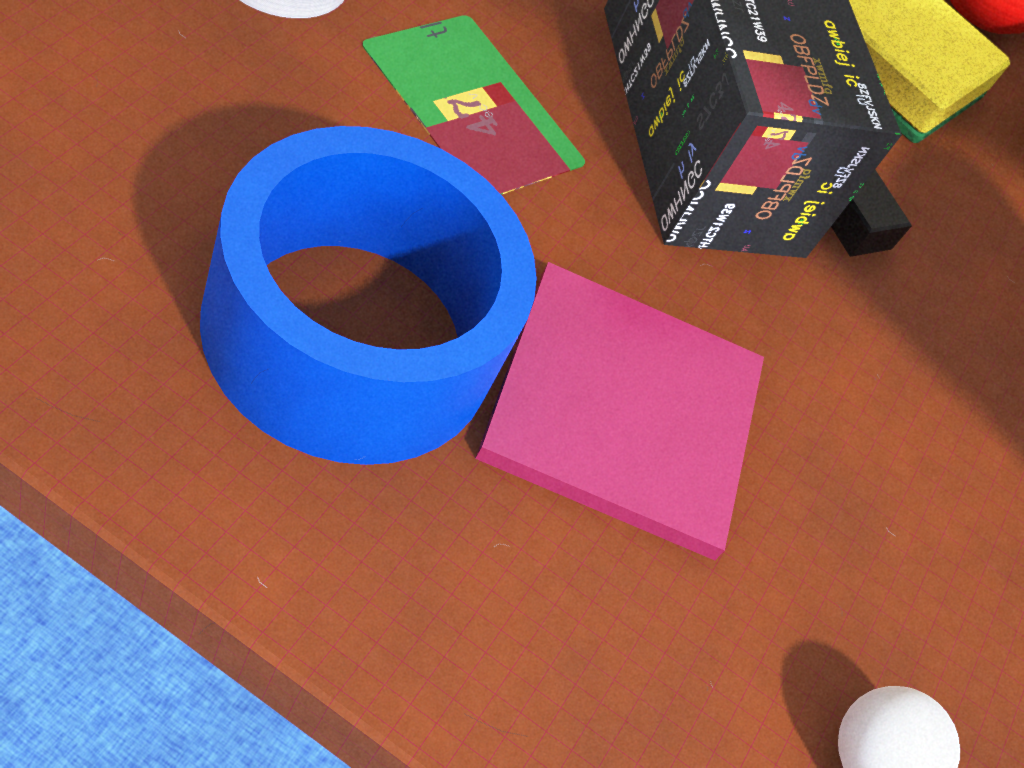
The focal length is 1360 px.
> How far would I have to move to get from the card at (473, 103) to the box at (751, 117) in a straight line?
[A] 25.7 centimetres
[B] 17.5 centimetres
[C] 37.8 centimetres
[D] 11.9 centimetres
D
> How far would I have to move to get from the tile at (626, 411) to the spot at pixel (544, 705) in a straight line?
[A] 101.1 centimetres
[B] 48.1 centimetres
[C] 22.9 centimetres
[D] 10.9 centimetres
D
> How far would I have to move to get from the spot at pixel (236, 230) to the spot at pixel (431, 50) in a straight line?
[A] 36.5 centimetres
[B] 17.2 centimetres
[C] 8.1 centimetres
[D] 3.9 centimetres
B
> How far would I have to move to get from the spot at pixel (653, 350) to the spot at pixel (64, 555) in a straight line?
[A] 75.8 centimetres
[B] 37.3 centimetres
A
